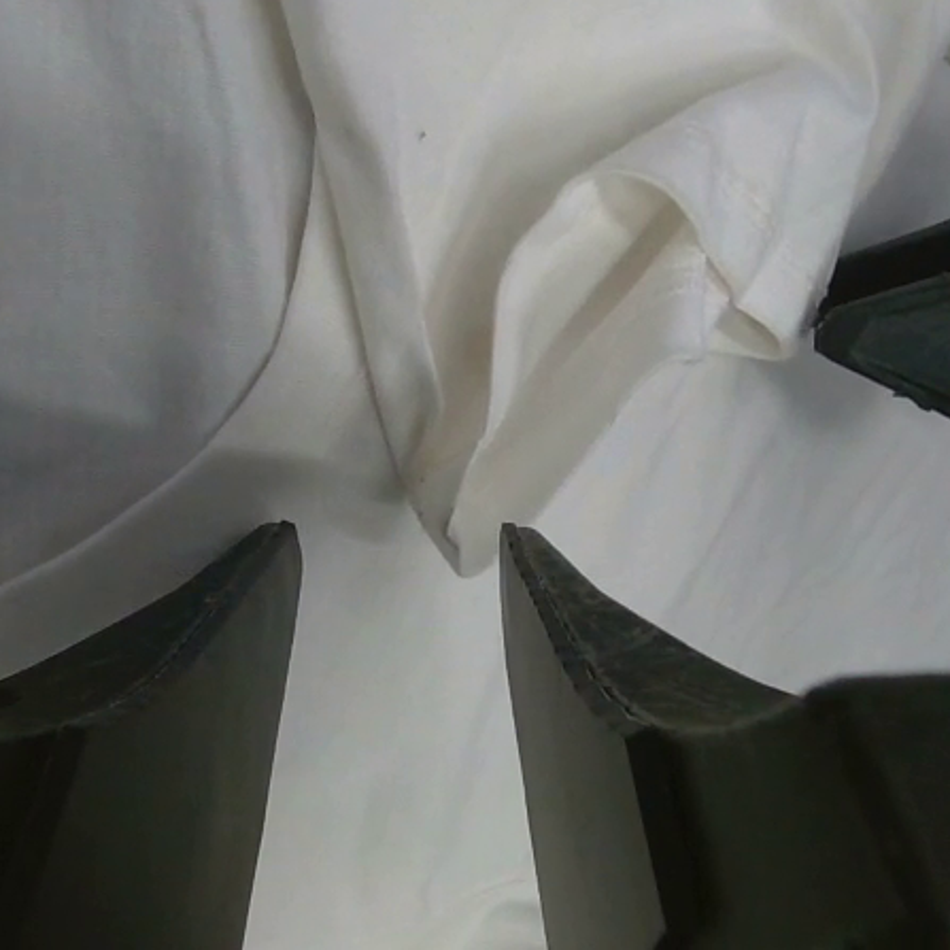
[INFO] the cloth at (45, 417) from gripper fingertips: 6.2 cm
